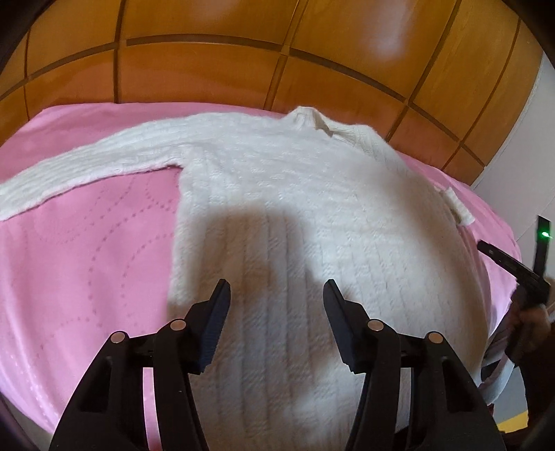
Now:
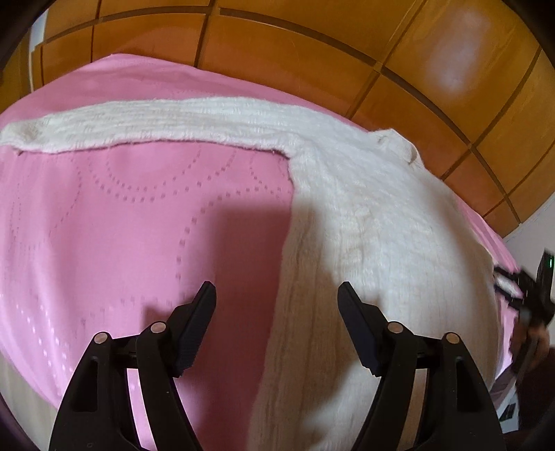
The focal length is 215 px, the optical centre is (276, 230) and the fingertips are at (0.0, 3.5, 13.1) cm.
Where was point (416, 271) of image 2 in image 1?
[333, 247]
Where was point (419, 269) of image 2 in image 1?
[337, 243]
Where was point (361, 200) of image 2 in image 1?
[254, 187]
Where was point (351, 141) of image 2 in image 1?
[259, 130]
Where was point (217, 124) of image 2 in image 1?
[118, 158]
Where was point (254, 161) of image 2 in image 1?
[150, 182]
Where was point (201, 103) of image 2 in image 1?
[110, 140]
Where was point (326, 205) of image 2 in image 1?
[210, 204]
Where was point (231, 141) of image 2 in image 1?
[128, 170]
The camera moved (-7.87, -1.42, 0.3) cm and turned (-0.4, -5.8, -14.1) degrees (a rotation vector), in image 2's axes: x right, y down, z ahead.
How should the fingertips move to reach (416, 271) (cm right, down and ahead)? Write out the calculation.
Same point in image 1: (333, 247)
Lens distortion: too large to triangulate
Depth ≈ 18.3 cm
Right of the camera ≈ 14.4 cm
Down from the camera ≈ 4.2 cm
Offset = (right, down, depth) - fingertips = (14.4, 4.2, 18.3) - (0.0, 3.5, 13.1) = (14.4, 0.7, 5.2) cm
If I closed now, would that point be between the fingertips? no
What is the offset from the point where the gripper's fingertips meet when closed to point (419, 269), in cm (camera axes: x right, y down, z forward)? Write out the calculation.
Same point in image 1: (337, 243)
Lens distortion: too large to triangulate
Depth ≈ 18.7 cm
Right of the camera ≈ 15.1 cm
Down from the camera ≈ 4.1 cm
Offset = (right, down, depth) - fingertips = (15.1, 4.1, 18.7) - (0.0, 3.5, 13.1) = (15.1, 0.6, 5.6) cm
If I closed now, would that point be between the fingertips? no
